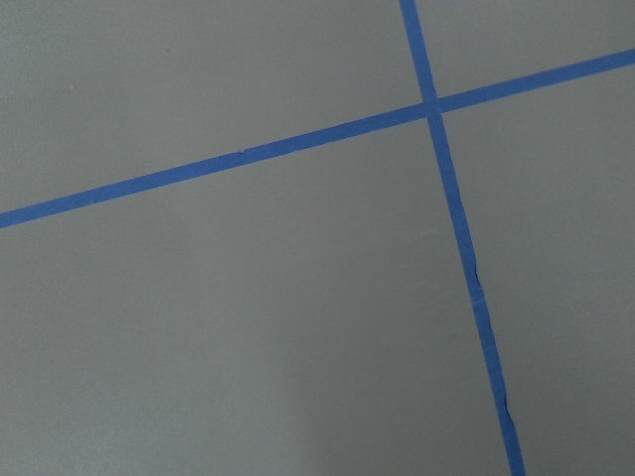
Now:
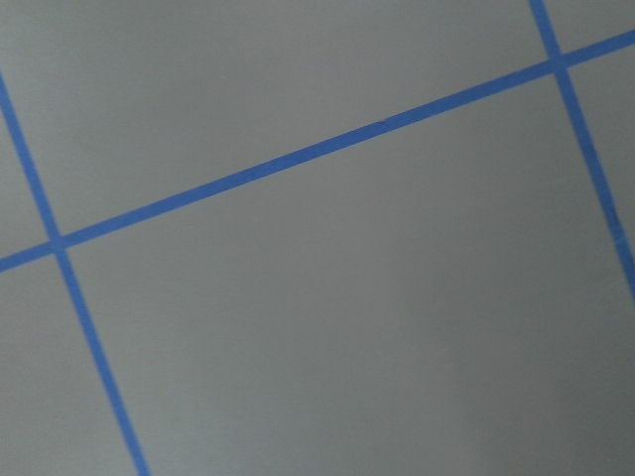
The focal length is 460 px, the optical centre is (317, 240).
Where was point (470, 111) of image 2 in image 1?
[335, 149]
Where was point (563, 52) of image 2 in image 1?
[438, 96]
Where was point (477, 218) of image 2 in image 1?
[332, 263]
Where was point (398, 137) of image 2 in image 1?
[256, 168]
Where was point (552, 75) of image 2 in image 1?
[424, 120]
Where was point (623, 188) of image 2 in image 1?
[487, 248]
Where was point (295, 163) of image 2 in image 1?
[143, 183]
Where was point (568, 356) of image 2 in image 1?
[413, 417]
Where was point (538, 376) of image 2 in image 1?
[380, 434]
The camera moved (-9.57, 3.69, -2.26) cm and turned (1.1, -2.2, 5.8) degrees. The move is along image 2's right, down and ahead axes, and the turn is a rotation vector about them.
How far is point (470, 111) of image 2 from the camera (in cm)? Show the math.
Match in image 1: (335, 149)
Lens distortion: small
Corrected for the turn = (335, 149) rotated by (-1.1, 2.2, -5.8) degrees = (344, 156)
Parallax in x = 344 - 470 = -126 px
Pixels from centre = 344 - 317 = 27 px
Depth = (focal length * move right - pixels from centre * move ahead) / parallax = (460 * (-9.57) - 27 * (-2.26)) / (-126) = (-4402.2 - (-61.02)) / (-126) = -4341.18 / (-126) = 34.5 cm
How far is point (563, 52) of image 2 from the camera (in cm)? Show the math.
Match in image 1: (438, 96)
Lens distortion: small
Corrected for the turn = (438, 96) rotated by (-1.1, 2.2, -5.8) degrees = (441, 92)
Parallax in x = 441 - 563 = -122 px
Pixels from centre = 441 - 317 = 124 px
Depth = (focal length * move right - pixels from centre * move ahead) / parallax = (460 * (-9.57) - 124 * (-2.26)) / (-122) = (-4402.2 - (-280.24)) / (-122) = -4121.96 / (-122) = 33.8 cm
